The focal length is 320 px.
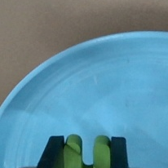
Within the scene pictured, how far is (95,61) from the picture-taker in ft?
0.577

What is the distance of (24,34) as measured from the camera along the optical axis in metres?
0.196

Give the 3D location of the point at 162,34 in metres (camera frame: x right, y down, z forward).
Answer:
(0.040, -0.025, 0.156)

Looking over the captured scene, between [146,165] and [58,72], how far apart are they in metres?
0.079

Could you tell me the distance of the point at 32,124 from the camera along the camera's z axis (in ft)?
0.646

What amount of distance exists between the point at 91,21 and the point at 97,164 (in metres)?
0.080

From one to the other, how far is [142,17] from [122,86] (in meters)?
0.042

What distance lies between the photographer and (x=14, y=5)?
0.628ft

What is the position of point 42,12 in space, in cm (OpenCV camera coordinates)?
(-2.5, -4.3, 18.9)

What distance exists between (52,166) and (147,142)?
7.7 cm

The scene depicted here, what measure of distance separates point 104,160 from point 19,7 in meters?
0.102

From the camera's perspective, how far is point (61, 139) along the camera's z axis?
0.162 meters

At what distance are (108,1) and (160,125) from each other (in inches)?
3.11

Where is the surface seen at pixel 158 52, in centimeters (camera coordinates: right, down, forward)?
(4.1, -1.7, 16.9)

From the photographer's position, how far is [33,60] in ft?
0.655

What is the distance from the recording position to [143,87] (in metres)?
0.183

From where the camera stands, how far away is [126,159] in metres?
0.140

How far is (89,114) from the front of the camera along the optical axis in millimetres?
195
